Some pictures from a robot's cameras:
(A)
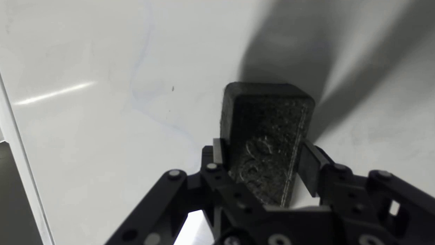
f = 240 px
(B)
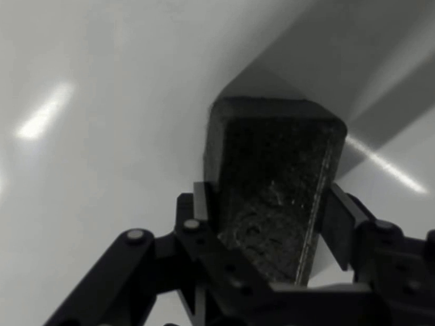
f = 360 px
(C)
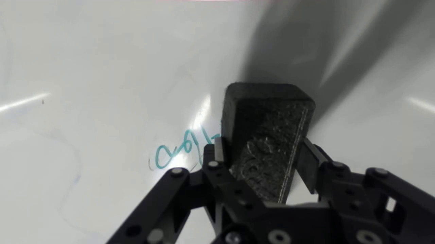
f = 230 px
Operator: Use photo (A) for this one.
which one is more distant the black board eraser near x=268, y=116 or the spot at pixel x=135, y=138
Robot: The spot at pixel x=135, y=138, I'd say.
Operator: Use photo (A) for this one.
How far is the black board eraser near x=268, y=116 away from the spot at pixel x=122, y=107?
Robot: About 0.119 m.
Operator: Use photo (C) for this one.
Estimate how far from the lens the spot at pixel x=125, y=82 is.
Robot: The spot at pixel x=125, y=82 sits about 0.191 m away.
